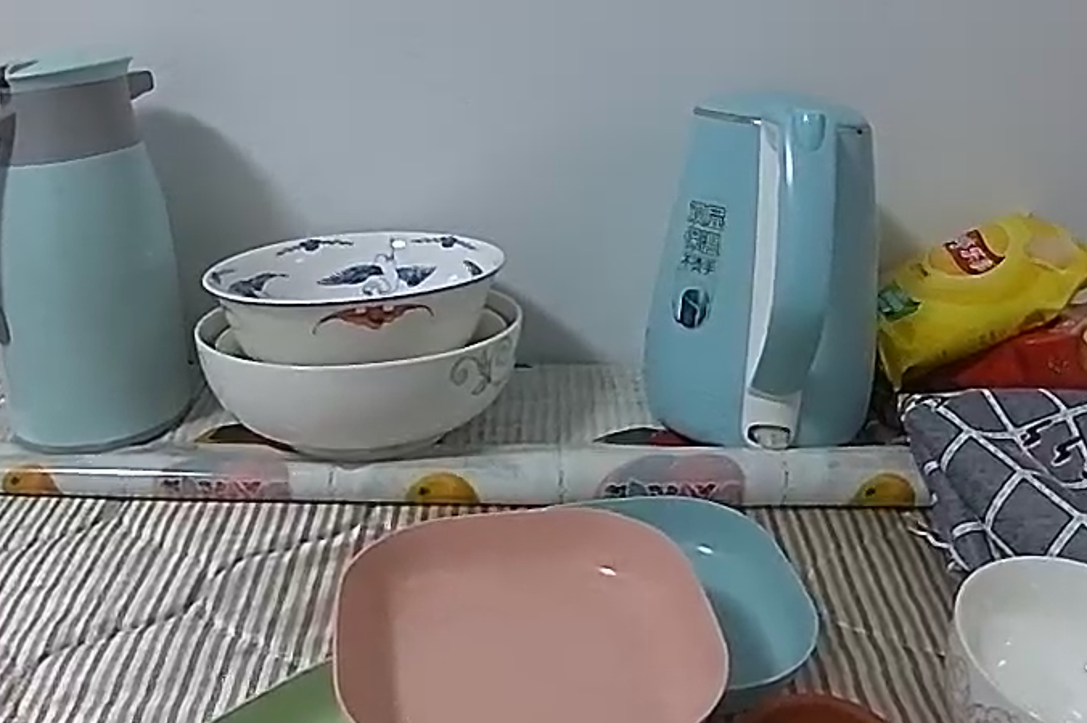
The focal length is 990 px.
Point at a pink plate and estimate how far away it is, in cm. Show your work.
Pixel: (497, 645)
Endpoints: (335, 667), (717, 629)
Apparent span = sqrt((717 - 335)^2 + (667 - 629)^2) = 384 px
Actual span ≈ 14.4 cm
Distance from the camera = focal length * actual span / apparent span = 990 * 14.4 / 384 = 37.1 cm
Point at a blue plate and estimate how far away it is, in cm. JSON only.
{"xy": [756, 595], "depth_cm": 46.1}
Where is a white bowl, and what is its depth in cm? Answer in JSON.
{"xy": [1078, 682], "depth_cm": 38.8}
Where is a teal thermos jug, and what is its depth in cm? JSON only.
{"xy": [87, 318], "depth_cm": 55.1}
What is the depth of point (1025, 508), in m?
0.446
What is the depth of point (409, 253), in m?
0.649
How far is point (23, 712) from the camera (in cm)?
40.3
